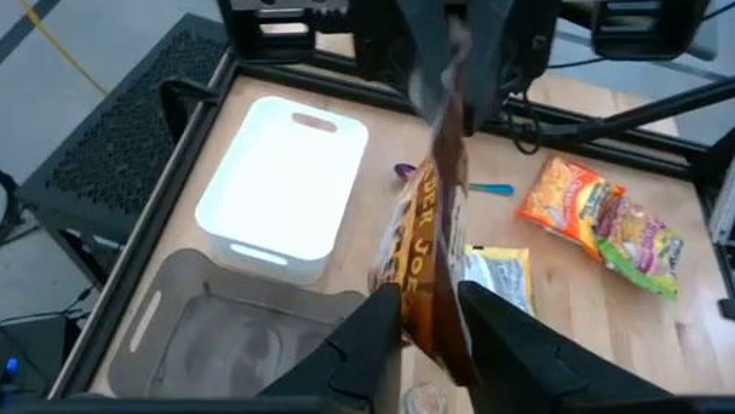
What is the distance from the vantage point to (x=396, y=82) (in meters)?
0.174

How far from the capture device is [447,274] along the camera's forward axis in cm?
9.4

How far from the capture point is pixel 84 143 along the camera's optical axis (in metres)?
0.896

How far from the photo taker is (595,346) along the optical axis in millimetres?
529

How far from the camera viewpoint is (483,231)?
59.3 cm

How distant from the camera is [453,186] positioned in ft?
0.335

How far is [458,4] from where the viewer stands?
0.570 feet

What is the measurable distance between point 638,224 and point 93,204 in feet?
2.855

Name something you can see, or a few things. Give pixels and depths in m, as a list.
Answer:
- packet (431, 263): 0.095 m

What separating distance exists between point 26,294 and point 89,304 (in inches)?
6.86

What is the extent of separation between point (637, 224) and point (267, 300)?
46.9cm

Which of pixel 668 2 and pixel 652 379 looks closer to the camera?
pixel 668 2

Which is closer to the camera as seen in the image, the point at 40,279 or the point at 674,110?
the point at 674,110

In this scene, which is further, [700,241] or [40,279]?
[40,279]

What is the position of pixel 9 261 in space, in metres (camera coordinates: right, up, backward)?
(-1.011, -0.156, -1.323)

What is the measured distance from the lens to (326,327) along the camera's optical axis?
1.609ft

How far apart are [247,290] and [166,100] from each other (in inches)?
12.25

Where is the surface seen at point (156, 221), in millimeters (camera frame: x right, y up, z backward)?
(-231, -17, -513)
